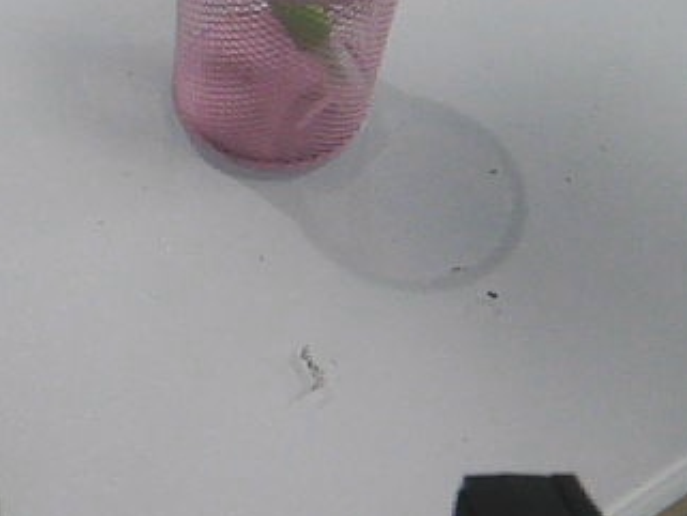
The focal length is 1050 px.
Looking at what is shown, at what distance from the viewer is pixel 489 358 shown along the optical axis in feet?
1.250

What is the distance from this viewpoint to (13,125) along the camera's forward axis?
40.6 centimetres

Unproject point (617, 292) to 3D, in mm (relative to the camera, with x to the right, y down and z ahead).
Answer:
(101, 13, 404)

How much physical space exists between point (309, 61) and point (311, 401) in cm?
11.6

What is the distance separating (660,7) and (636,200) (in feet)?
0.357

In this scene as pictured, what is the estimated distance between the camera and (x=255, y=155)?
0.405 metres

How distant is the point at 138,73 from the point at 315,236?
0.105 meters

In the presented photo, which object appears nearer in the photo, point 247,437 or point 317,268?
point 247,437

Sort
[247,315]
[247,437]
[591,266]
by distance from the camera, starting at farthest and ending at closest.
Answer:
[591,266], [247,315], [247,437]

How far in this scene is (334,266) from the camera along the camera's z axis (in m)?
0.392

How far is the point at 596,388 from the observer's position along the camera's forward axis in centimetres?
38.1

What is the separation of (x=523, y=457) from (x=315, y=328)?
0.274 ft

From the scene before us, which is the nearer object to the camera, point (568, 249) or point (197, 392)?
point (197, 392)

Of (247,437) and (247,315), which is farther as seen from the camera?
(247,315)

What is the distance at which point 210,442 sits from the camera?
348 millimetres

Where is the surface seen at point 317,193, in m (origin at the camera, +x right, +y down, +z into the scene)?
(-0.010, -0.025, 0.409)

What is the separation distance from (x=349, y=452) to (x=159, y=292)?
90mm

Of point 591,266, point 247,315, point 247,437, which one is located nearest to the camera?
point 247,437

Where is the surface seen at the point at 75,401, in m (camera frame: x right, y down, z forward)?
(-0.091, 0.049, 0.348)

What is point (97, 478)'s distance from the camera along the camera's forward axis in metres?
0.335

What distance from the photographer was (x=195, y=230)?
0.392m

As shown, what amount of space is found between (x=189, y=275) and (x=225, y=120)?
0.061 metres

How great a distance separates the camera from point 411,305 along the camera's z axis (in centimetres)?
38.8
